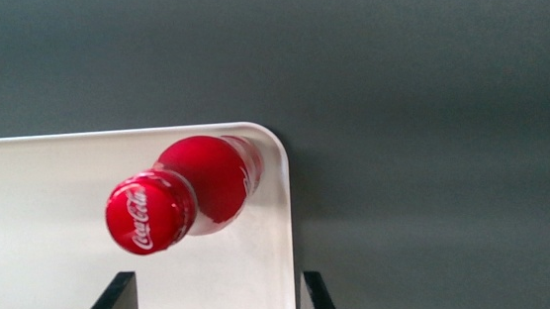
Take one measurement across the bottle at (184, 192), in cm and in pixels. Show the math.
Actual span ≈ 4.7 cm
Opposite edges: (158, 157), (214, 232)
Apparent span = √((214 − 158)² + (232 − 157)²) = 94 px
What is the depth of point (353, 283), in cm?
29.8
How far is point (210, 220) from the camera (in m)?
0.182
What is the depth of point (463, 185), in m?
0.287
